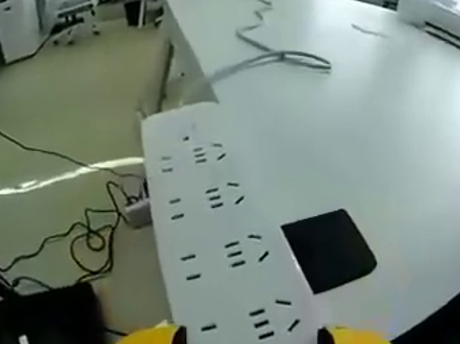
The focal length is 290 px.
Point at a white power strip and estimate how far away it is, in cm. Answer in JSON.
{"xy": [240, 295], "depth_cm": 14.2}
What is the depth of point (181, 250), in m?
0.158
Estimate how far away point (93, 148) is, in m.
1.308
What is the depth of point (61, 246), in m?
0.932
